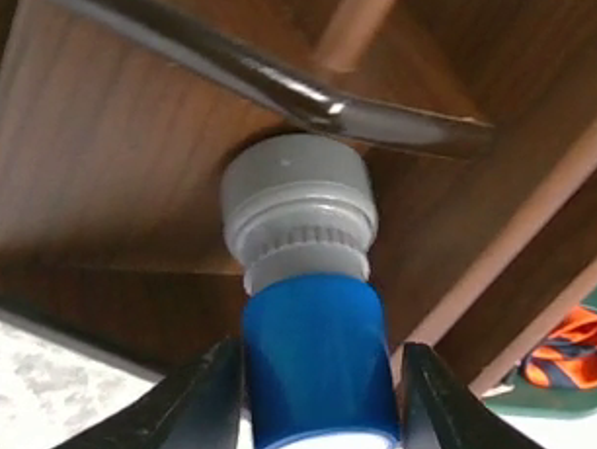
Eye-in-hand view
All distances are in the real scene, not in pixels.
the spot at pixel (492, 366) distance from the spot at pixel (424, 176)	5.8 cm.
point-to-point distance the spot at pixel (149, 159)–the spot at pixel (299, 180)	3.2 cm.
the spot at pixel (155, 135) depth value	15.6 cm.
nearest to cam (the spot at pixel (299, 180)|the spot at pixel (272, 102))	The spot at pixel (272, 102).
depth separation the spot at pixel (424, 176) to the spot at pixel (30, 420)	21.7 cm.
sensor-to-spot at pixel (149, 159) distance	16.0 cm.
